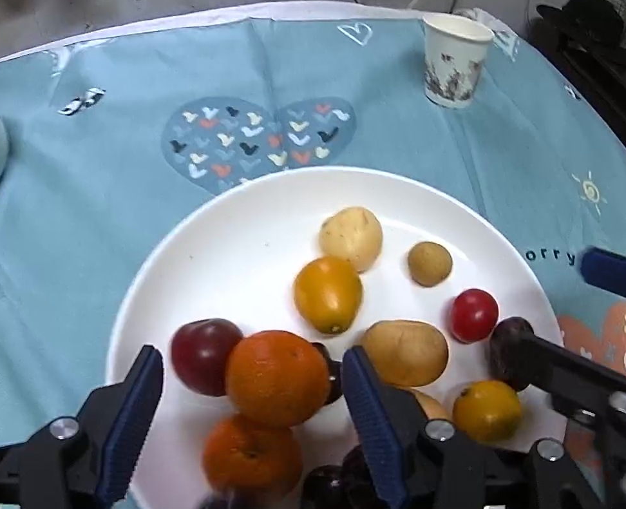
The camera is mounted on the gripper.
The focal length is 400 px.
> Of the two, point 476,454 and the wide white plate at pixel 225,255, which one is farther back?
wide white plate at pixel 225,255
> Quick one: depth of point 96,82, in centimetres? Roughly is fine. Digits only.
34
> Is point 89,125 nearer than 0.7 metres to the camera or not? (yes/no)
yes
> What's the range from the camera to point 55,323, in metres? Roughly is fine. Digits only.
0.21
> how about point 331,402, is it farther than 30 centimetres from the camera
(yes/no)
no
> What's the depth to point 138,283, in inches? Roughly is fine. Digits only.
8
